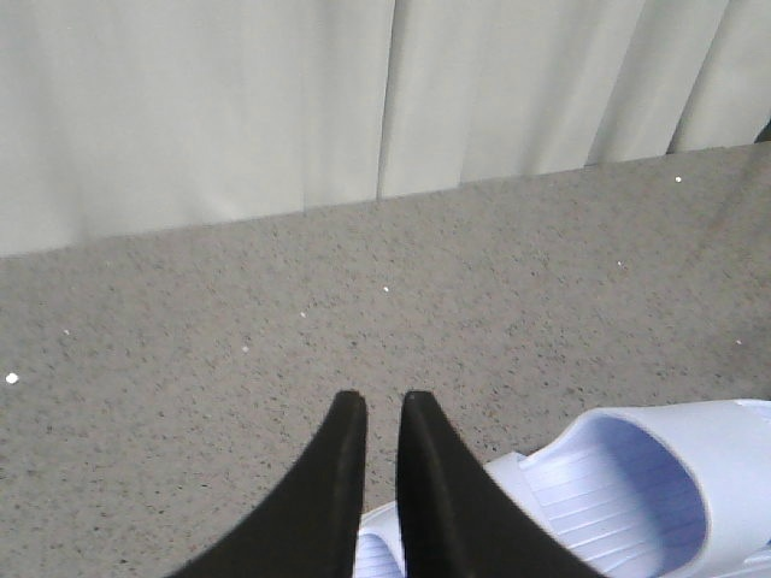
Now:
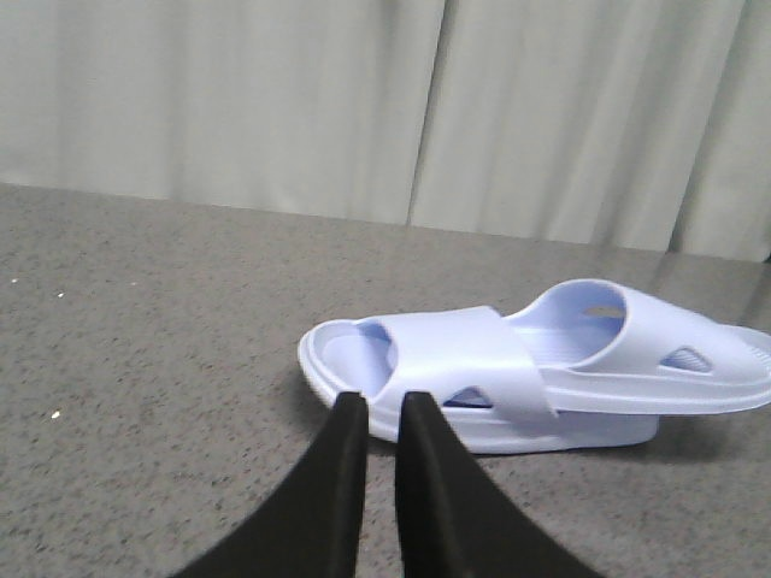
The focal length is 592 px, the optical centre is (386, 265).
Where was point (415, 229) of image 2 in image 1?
[387, 202]
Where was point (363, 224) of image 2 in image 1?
[326, 215]
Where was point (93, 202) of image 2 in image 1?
out of view
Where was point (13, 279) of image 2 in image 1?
out of view
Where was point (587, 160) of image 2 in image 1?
[588, 77]
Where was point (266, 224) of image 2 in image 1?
[208, 257]
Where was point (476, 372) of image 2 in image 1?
out of view
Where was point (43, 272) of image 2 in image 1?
out of view
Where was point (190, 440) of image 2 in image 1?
out of view
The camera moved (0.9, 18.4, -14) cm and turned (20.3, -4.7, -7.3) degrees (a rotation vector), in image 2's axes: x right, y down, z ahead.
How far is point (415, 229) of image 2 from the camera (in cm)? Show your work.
Match in image 1: (387, 202)
Lens distortion: small
Corrected for the turn = (387, 202) rotated by (-20.3, 4.7, 7.3) degrees = (431, 419)
Disparity in y = 419 - 229 = 190 px
Pixels from centre = 419 - 265 = 154 px
Depth = (focal length * move down - pixels from centre * move ahead) / disparity = (592 * 18.4 - 154 * (-14)) / 190 = (10892.8 - (-2156)) / 190 = 13048.8 / 190 = 68.7 cm
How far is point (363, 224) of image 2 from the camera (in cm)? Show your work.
Match in image 1: (326, 215)
Lens distortion: small
Corrected for the turn = (326, 215) rotated by (-20.3, 4.7, 7.3) degrees = (367, 424)
Disparity in y = 424 - 224 = 200 px
Pixels from centre = 424 - 265 = 159 px
Depth = (focal length * move down - pixels from centre * move ahead) / disparity = (592 * 18.4 - 159 * (-14)) / 200 = (10892.8 - (-2226)) / 200 = 13118.8 / 200 = 65.6 cm
